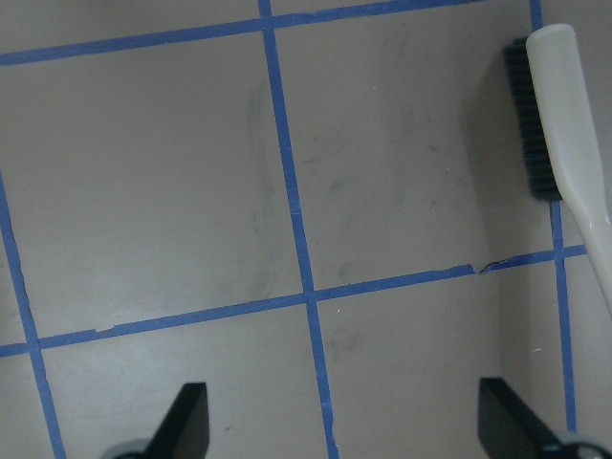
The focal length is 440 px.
> From the wrist camera view, how far is the brush at <559, 124> from the fingertips?
1. 299mm 2. 571mm
1
